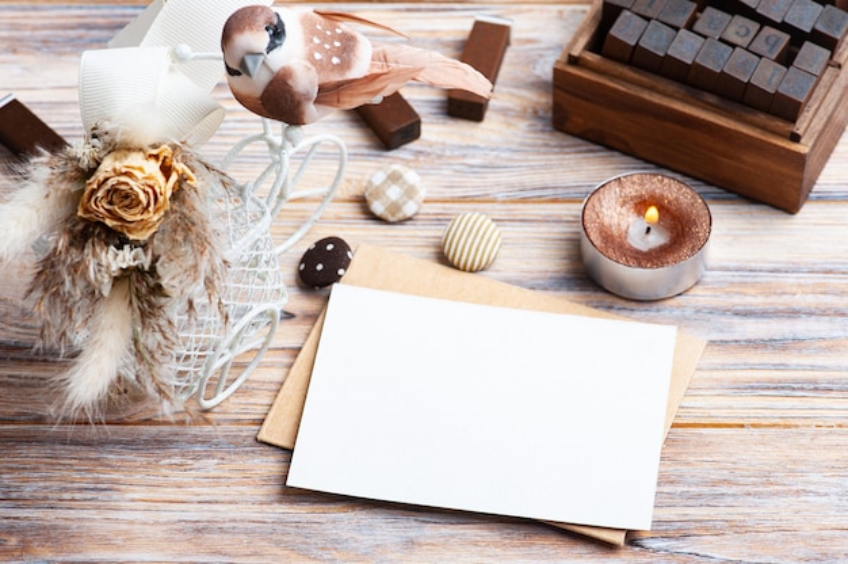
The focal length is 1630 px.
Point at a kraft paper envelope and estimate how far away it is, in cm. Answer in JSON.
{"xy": [457, 290], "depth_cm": 50.4}
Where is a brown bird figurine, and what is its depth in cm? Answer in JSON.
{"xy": [324, 63], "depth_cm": 42.4}
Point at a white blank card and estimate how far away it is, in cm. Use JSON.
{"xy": [485, 410], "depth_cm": 48.1}
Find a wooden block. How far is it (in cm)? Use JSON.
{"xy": [482, 61], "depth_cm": 54.2}
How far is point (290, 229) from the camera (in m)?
0.519
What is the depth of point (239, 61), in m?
0.413
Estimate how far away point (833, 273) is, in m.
0.503
